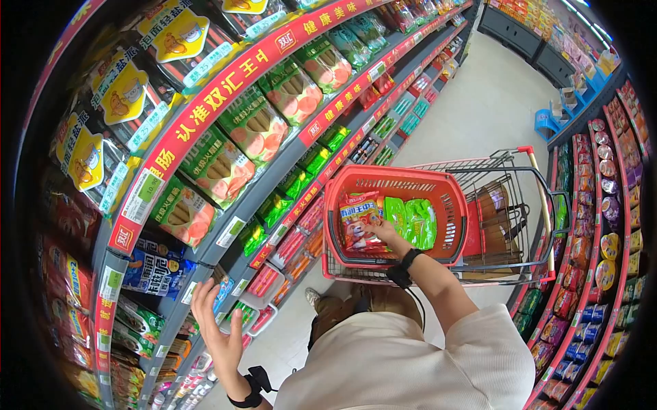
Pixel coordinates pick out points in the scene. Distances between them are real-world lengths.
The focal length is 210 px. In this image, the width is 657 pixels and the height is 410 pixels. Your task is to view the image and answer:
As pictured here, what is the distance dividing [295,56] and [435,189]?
649mm

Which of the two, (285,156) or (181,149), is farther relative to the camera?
(285,156)

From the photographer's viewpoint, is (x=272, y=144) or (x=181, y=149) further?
(x=272, y=144)

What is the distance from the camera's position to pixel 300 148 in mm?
479

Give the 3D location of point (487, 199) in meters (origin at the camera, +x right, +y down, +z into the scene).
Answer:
(0.592, -0.020, 0.670)

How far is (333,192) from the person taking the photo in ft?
2.140

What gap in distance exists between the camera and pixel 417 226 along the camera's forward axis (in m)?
0.774

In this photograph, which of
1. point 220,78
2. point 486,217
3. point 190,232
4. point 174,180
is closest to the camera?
point 220,78

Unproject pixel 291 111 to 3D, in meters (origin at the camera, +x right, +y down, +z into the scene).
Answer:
(-0.097, -0.207, 0.427)

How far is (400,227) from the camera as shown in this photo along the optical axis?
0.777 meters

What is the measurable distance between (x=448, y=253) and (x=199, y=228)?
0.730m

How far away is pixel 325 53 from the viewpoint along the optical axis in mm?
425

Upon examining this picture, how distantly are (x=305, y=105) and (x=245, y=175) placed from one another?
0.207 meters

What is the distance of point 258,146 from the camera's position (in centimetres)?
41.6

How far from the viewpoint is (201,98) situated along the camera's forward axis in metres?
0.208

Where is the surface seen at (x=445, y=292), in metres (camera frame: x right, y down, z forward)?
(0.207, 0.166, 0.335)

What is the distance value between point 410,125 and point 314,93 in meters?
1.009

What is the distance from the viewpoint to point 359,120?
72.5 centimetres

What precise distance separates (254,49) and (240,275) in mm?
642

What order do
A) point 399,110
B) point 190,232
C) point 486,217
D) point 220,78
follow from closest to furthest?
point 220,78
point 190,232
point 486,217
point 399,110

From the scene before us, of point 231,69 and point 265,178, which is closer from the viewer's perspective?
point 231,69

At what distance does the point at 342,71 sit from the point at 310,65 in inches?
3.27

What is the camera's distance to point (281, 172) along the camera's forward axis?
18.69 inches
